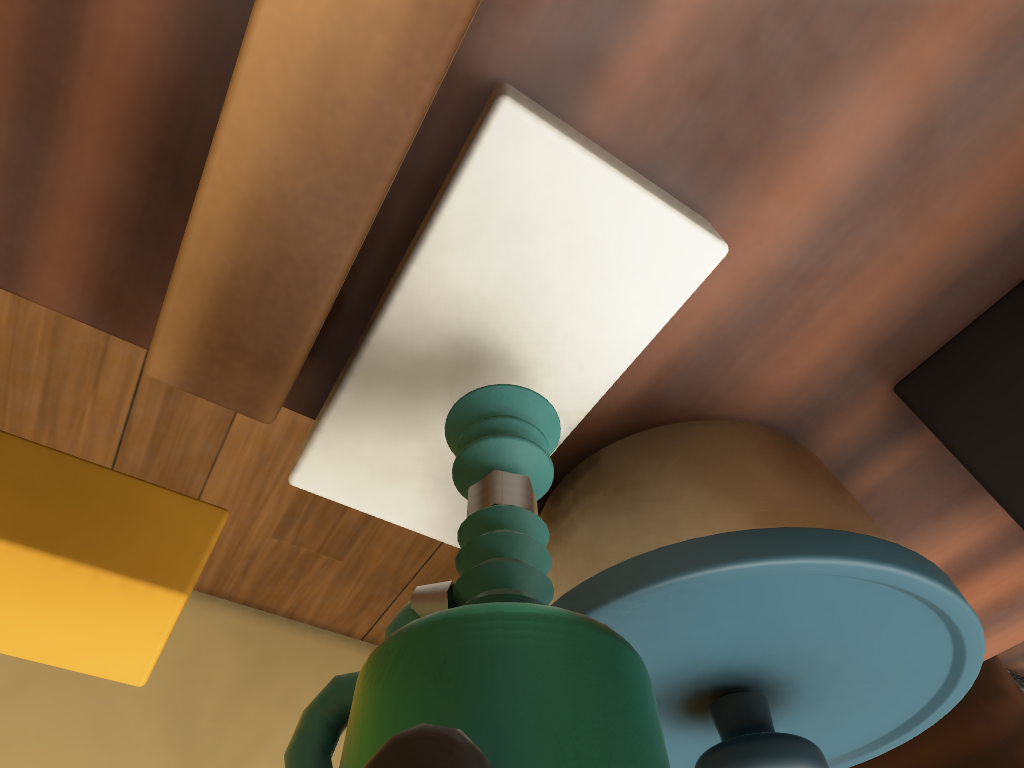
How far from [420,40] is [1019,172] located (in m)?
0.14

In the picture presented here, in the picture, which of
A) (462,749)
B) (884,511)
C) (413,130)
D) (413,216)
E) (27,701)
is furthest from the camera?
(27,701)

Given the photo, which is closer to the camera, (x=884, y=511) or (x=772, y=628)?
(x=772, y=628)

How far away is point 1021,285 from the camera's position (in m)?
0.15

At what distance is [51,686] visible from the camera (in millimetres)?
1201

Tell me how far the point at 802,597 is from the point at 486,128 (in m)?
0.12

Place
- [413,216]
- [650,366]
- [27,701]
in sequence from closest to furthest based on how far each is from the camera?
1. [413,216]
2. [650,366]
3. [27,701]

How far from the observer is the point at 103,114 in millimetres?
125

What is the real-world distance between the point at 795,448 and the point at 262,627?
1652 millimetres

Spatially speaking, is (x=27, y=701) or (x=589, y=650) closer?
(x=589, y=650)

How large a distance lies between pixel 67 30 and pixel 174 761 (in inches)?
60.53

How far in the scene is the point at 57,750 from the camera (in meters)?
1.14

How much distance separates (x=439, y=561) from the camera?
143.7cm

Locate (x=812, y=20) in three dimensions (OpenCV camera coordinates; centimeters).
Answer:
(6.1, -7.4, 11.7)

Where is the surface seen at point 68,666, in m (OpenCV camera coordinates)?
(-0.144, 0.092, 0.188)

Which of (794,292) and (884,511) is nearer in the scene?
(794,292)

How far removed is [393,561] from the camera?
4.704 ft

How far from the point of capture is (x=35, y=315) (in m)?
1.02

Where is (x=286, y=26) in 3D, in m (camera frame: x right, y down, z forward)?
(-0.035, -0.056, 0.091)

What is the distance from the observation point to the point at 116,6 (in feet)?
0.37

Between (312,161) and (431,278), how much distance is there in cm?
3.5

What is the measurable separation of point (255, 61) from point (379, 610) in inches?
64.24

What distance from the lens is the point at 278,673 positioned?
1455 millimetres
